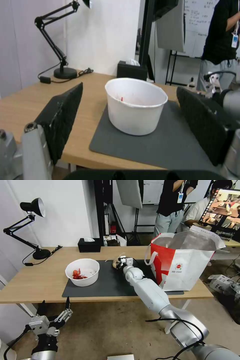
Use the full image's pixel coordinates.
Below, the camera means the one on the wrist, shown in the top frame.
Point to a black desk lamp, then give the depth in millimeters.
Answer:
[65, 73], 781 millimeters

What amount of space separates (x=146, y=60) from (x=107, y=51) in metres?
0.34

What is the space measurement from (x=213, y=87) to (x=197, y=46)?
259.3 cm

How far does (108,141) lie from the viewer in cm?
38.2

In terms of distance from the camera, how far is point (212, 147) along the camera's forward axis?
8.6 cm

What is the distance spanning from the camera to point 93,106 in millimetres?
544

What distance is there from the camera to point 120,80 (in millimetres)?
544

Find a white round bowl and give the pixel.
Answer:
(136, 105)

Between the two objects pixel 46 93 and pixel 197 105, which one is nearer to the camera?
pixel 197 105

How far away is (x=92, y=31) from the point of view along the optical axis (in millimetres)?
896

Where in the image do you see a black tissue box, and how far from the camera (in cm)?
(131, 71), 79.5 cm

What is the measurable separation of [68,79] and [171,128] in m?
0.62

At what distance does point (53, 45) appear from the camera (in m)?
0.77

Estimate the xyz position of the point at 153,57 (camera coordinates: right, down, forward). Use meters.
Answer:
(0.773, -0.556, 2.799)

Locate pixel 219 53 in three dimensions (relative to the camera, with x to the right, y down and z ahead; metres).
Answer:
(1.158, -0.313, 1.394)

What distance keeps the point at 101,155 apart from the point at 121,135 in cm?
8.8

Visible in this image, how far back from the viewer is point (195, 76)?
2.78 meters

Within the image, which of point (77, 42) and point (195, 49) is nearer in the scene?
point (77, 42)

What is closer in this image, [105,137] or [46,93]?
[105,137]

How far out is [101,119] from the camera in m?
0.47
